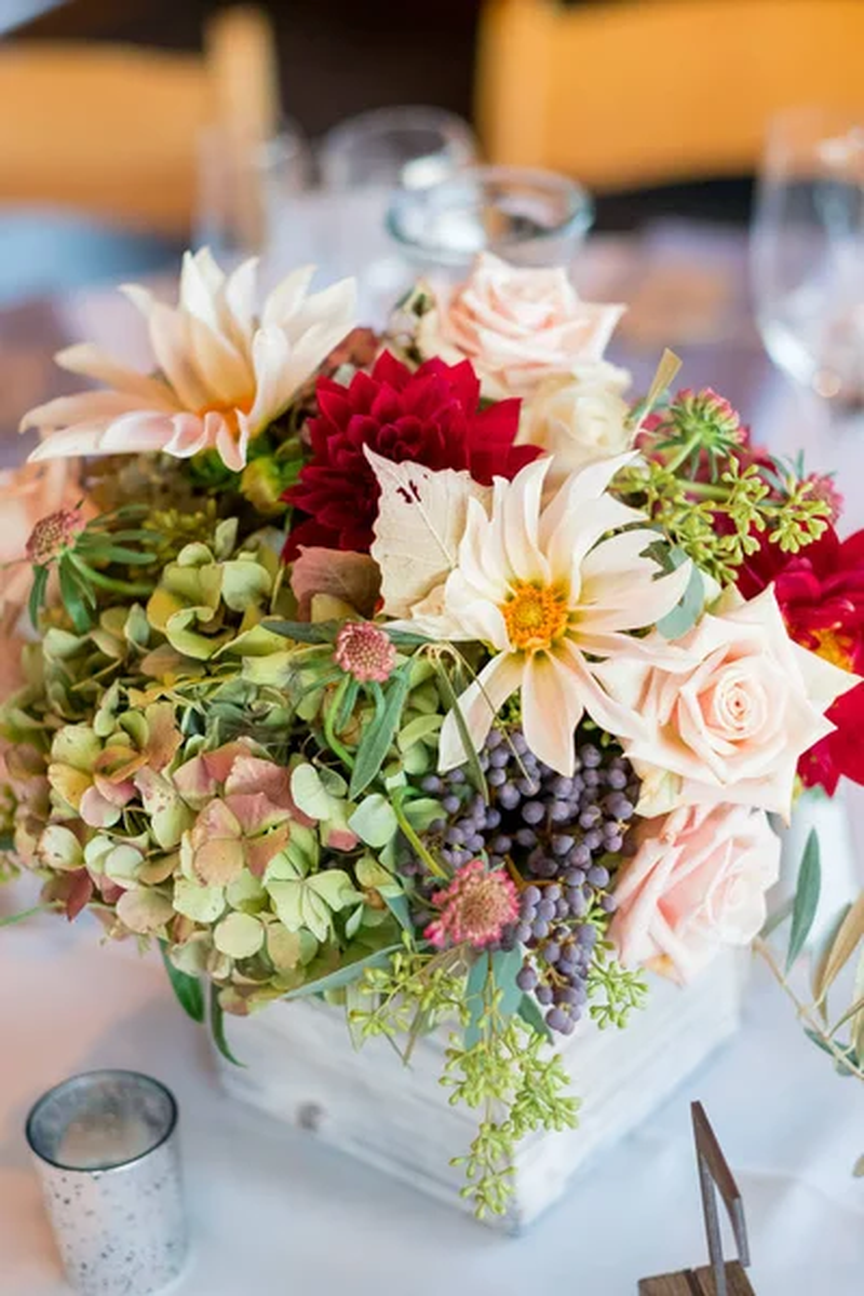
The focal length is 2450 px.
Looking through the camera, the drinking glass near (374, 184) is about 1441 millimetres away.
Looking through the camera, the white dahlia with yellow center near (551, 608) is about 744 millimetres away.
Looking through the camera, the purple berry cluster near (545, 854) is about 759 millimetres away.
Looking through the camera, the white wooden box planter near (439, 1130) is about 852 millimetres away.
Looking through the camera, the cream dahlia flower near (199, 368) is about 845 millimetres away.
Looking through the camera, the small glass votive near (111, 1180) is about 804 millimetres away.
